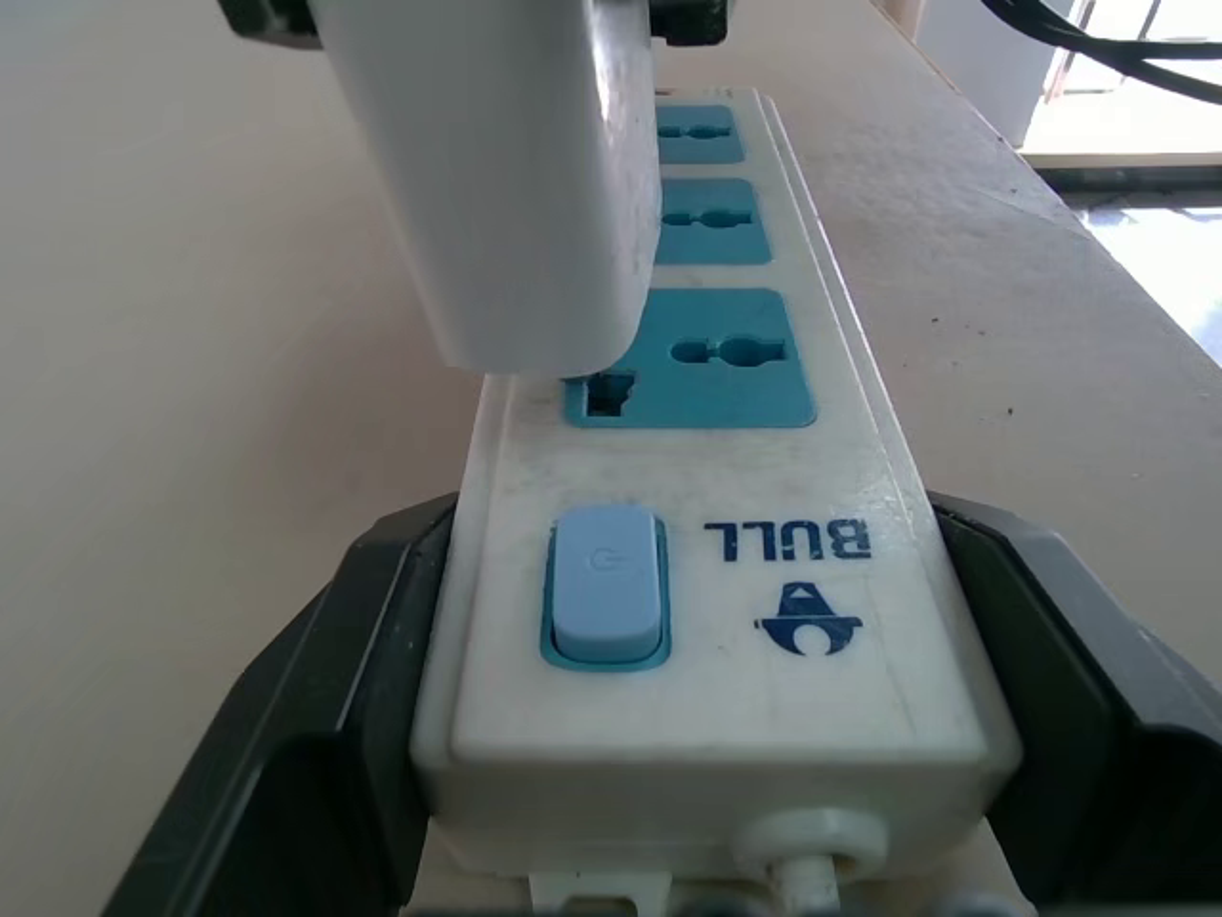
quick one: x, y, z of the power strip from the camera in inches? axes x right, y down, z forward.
0.8, 0.9, 2.7

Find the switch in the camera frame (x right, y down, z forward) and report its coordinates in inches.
0.0, 0.6, 3.0

